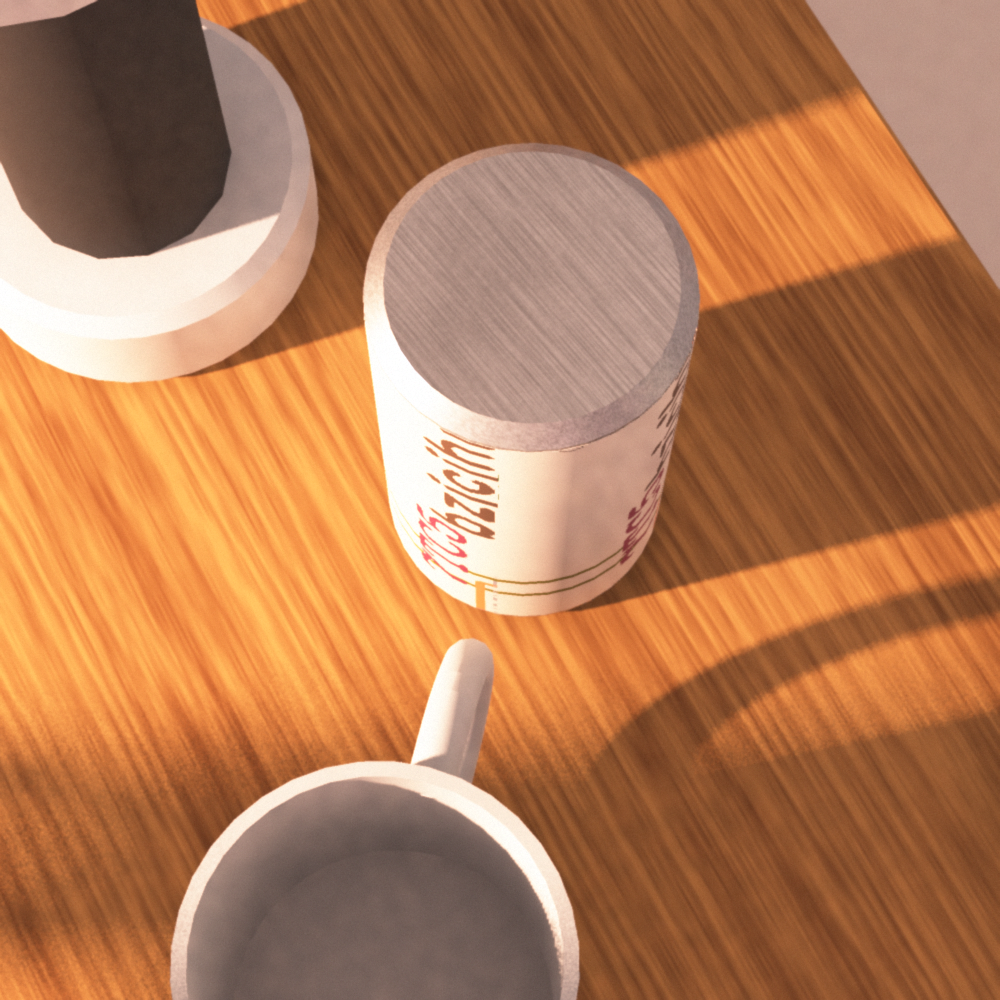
The image puts the mug located at (383,880) at a depth of 513 mm.
The image puts the can located at (528,371) at a depth of 427 mm.
The image puts the spot at (250,313) at a depth of 544 mm.
The image puts the spot at (804,75) at a depth of 587 mm.
The image puts the spot at (677,393) at a depth of 447 mm.
